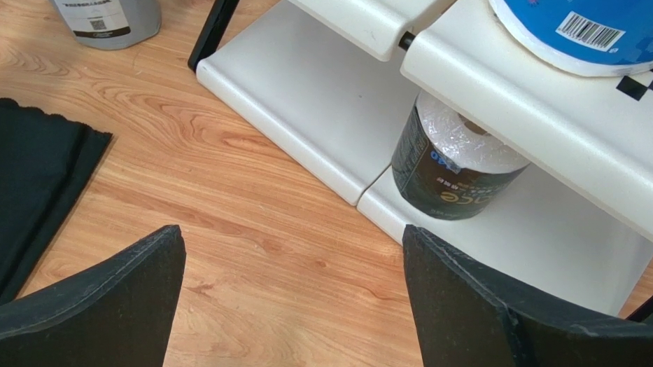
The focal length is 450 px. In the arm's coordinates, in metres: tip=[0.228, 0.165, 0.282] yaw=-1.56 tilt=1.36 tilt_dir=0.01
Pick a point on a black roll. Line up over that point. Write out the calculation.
Black roll: pixel (451, 161)
Spot straight below the gripper: (296, 350)
Offset right in the picture ≈ 0.114 m
Offset up in the picture ≈ 0.115 m
Picture right, in the arm's axes = (cos(yaw), sin(yaw)) = (cos(-1.56), sin(-1.56)) = (0.011, -1.000)
Picture up, in the arm's axes = (-sin(yaw), cos(yaw)) = (1.000, 0.011)
Move = offset right × picture right + offset up × picture up = 0.114 × (0.011, -1.000) + 0.115 × (1.000, 0.011) = (0.116, -0.113) m
New position = tip + move = (0.228, 0.165) + (0.116, -0.113) = (0.344, 0.052) m
Distance to move = √(0.116² + (-0.113)²) = 0.162 m
Lined up already (within 0.02 m)? 0.162 ≥ 0.02, so no
